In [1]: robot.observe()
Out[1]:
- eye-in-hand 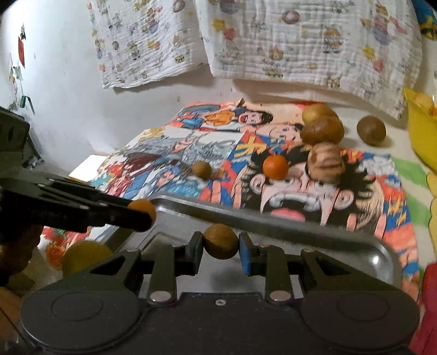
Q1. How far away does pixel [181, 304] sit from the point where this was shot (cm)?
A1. ~5.2 cm

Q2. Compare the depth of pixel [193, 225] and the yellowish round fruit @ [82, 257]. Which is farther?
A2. pixel [193, 225]

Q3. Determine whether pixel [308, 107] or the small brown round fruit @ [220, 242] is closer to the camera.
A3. the small brown round fruit @ [220, 242]

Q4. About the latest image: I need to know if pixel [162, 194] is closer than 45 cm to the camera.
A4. yes

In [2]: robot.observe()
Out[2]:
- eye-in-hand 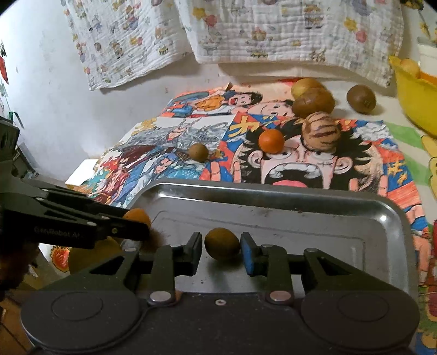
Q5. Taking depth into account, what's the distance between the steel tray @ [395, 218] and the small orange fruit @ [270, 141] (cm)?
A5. ~17.3 cm

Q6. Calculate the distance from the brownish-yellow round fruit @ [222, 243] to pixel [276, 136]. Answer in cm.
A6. ~16.3 cm

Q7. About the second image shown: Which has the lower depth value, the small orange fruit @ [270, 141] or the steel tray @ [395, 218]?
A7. the steel tray

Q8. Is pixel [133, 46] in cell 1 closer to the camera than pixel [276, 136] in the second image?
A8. no

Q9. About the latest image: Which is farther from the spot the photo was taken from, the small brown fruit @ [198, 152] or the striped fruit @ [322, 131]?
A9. the small brown fruit

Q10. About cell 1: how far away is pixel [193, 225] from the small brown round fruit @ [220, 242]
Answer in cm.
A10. ~9.2 cm

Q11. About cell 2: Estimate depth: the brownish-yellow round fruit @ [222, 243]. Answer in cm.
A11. ~14.5 cm

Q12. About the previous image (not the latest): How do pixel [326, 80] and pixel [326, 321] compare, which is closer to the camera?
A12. pixel [326, 321]

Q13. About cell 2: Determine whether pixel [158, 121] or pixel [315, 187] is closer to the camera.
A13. pixel [315, 187]

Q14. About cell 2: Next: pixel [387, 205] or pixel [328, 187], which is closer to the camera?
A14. pixel [387, 205]

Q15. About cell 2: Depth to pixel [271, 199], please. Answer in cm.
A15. ~19.6 cm

